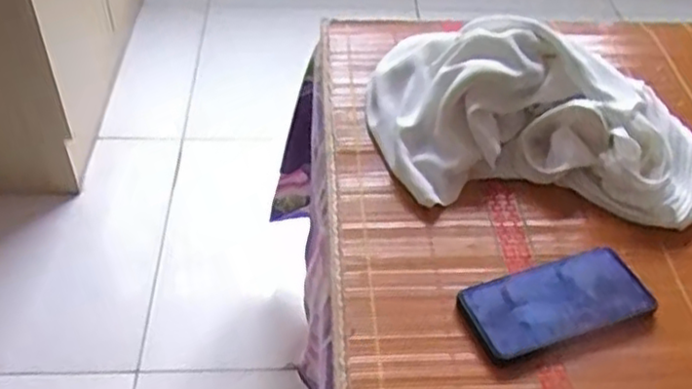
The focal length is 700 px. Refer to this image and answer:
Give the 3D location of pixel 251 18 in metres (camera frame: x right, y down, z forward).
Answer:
(-0.329, -0.616, 2.474)

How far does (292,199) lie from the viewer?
4.012 ft

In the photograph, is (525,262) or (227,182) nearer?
(525,262)

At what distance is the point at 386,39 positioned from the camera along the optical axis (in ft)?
3.046

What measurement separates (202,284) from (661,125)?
3.207ft

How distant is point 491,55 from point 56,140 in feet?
3.069

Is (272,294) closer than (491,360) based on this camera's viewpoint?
No

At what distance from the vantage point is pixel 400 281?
24.67 inches

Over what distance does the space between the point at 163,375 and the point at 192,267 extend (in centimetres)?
32.0

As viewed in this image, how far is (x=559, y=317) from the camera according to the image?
591mm

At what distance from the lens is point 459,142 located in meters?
0.712

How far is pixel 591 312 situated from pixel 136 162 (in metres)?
1.194

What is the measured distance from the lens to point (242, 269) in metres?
1.507

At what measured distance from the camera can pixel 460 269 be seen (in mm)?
635

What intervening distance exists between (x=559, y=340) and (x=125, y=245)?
1.077 meters

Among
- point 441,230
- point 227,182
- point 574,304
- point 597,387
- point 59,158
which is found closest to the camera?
point 597,387

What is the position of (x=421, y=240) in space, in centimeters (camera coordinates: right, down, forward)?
(7.1, 4.3, 66.2)

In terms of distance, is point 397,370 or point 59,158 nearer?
point 397,370

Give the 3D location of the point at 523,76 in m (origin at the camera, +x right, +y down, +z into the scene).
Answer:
(0.184, -0.122, 0.731)

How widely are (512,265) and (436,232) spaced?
3.03 inches

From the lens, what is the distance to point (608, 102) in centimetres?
72.1

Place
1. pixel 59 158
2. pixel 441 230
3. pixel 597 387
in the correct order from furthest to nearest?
pixel 59 158, pixel 441 230, pixel 597 387

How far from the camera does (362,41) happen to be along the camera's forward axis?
3.029 ft
